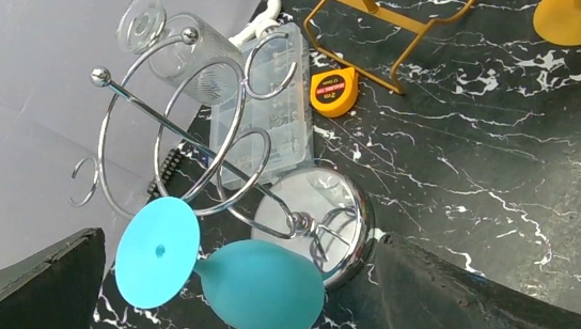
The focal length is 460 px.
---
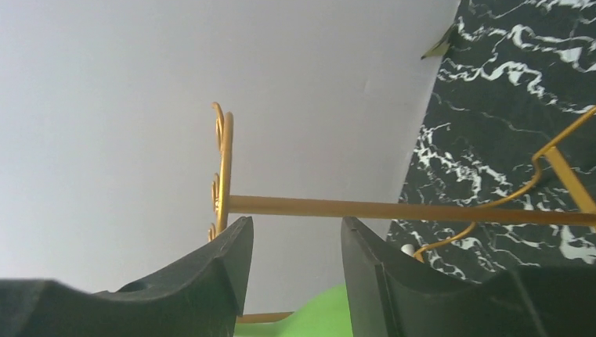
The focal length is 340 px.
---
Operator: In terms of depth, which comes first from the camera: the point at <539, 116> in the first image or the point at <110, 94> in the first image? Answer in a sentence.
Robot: Pretty sure it's the point at <539, 116> in the first image.
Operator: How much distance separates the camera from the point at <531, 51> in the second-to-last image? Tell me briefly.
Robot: Maybe 48.3 centimeters.
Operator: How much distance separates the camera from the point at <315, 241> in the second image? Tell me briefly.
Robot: Somewhere near 63.0 centimeters.
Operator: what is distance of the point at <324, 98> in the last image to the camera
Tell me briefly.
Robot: 51.7 centimeters.
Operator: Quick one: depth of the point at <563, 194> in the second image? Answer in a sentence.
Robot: Its depth is about 32.9 centimeters.
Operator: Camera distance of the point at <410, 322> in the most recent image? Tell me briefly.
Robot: Approximately 6.2 centimeters.
